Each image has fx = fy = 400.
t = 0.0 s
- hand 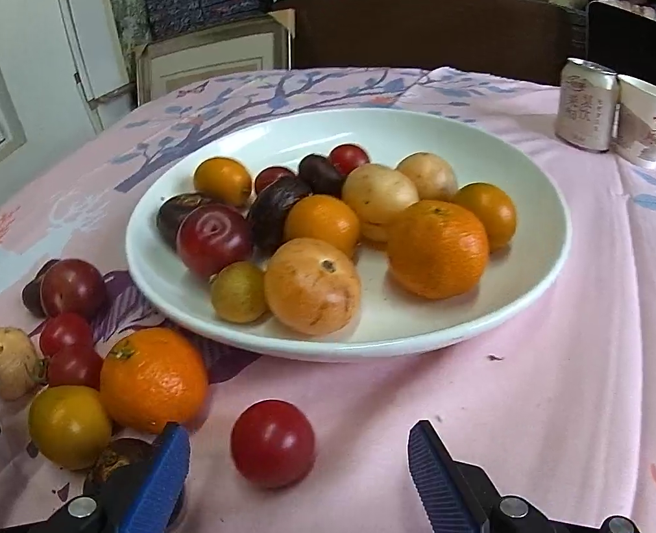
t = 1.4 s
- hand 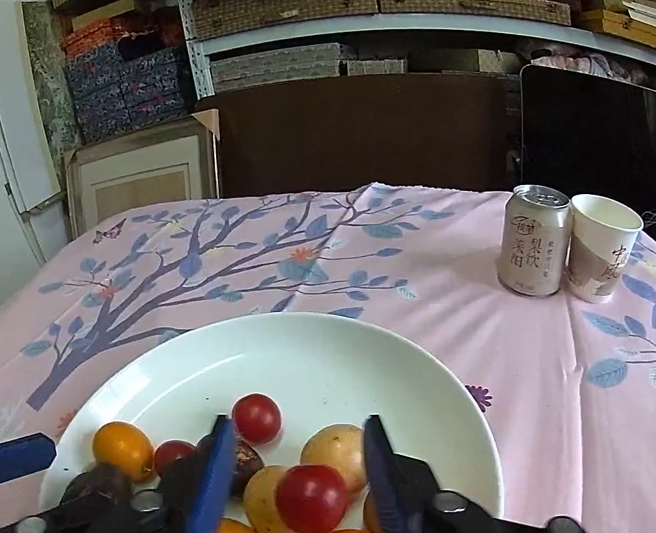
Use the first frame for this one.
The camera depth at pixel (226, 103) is 51.5 cm.
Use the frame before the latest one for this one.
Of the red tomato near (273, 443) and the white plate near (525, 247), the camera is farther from the white plate.
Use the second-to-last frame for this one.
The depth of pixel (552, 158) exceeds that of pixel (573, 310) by 14.1 cm.
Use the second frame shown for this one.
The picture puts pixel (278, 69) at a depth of 109.5 cm.
